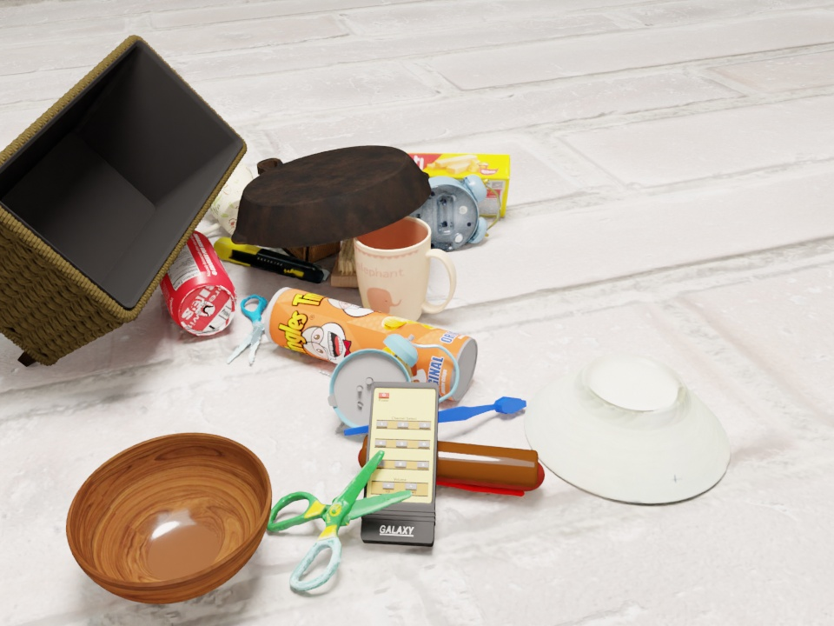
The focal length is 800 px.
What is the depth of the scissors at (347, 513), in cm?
60.8
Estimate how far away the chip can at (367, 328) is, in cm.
79.7
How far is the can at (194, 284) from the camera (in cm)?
90.2
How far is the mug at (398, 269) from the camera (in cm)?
85.9
